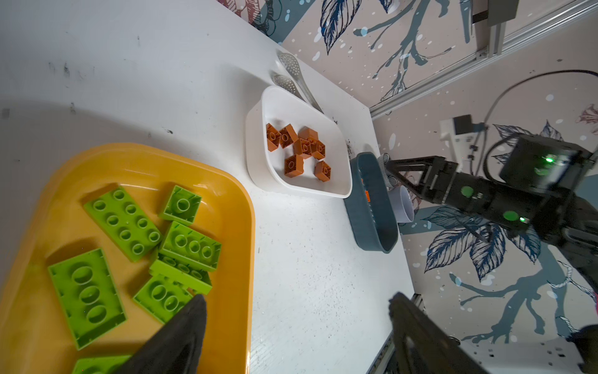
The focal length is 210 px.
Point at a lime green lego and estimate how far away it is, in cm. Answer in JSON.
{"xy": [82, 277], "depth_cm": 17.1}
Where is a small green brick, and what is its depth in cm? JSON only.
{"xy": [181, 207], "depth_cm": 23.5}
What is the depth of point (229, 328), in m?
0.220
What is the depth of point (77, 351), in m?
0.166
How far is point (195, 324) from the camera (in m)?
0.084
